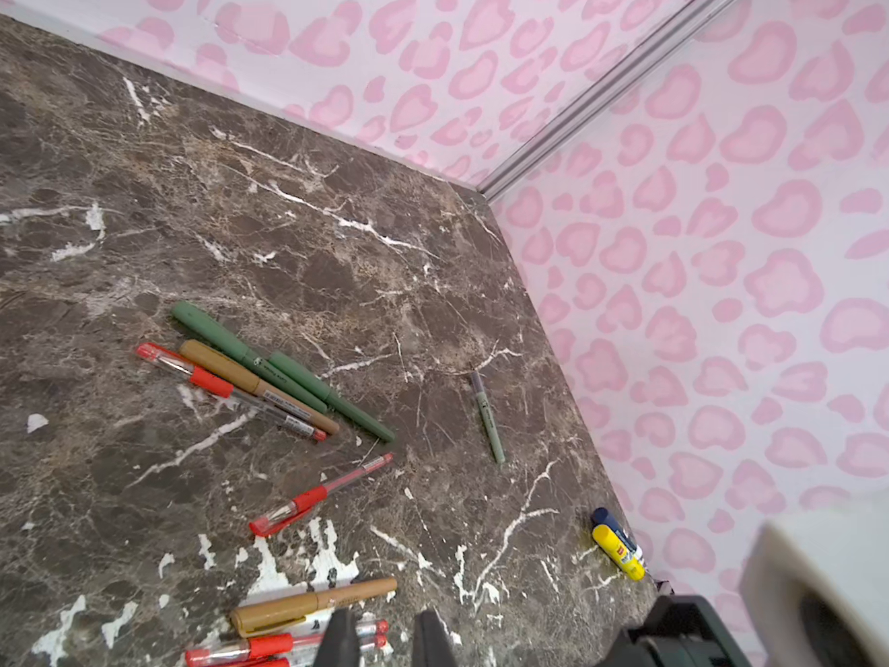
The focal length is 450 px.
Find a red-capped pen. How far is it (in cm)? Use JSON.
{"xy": [198, 376], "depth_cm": 31.3}
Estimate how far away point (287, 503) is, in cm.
32.6
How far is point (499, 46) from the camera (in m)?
0.58
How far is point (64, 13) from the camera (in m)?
0.37
